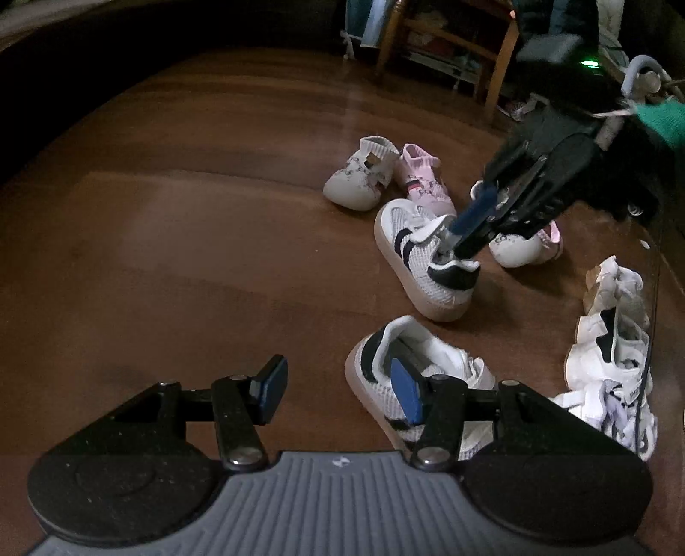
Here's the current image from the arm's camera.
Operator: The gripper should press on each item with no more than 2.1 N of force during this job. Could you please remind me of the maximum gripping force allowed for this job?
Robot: The maximum gripping force allowed is 2.1 N.
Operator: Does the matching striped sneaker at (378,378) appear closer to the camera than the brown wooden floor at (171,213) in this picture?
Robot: yes
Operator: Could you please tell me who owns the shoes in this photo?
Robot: I'm sorry, but I can't tell who owns the shoes from the photo.
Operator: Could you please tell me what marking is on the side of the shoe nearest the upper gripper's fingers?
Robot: It has dark stripes on its white side.
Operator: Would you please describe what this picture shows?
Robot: The picture shows several small shoes on a brown wooden floor, with a black gripper with blue-tipped fingers in the foreground, another dark gripper reaching in from the right, and a wooden chair in the background.
